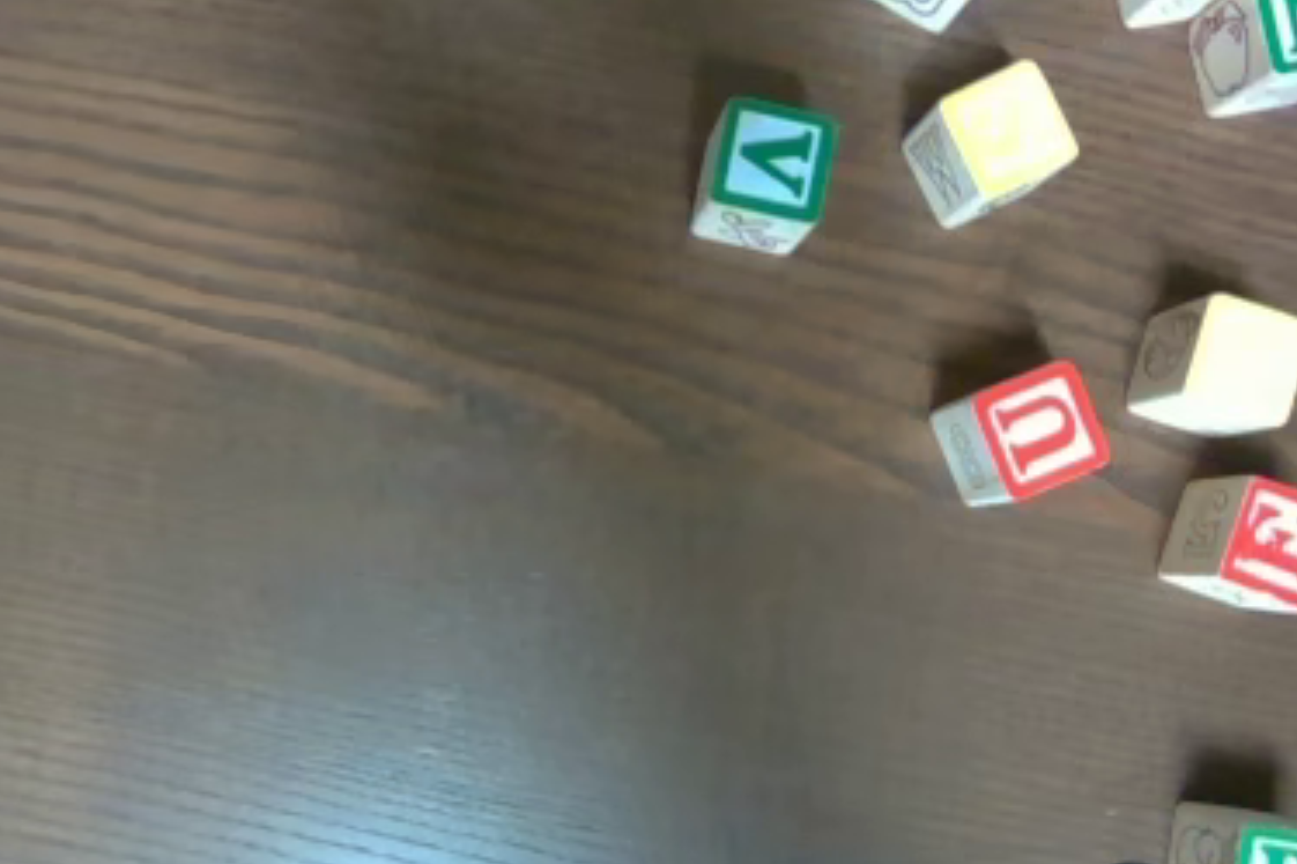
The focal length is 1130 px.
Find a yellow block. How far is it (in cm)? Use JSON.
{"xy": [1000, 112], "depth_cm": 29.9}
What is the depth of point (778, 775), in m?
0.323
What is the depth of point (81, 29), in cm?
32.6
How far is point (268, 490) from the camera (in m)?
0.322
